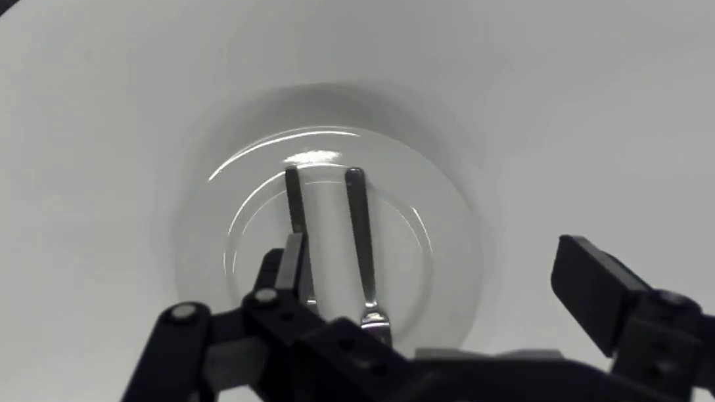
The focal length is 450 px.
### Point to the knife. (Use "can't see it" if it's out of view.)
[296, 201]

### How far away does the plate at pixel [456, 240] sit from the point where this was shot? (Use "can't see it" if it's out of view.)
Around 370 mm.

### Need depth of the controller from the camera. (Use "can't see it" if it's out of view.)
can't see it

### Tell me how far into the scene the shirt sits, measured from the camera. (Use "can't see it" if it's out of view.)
can't see it

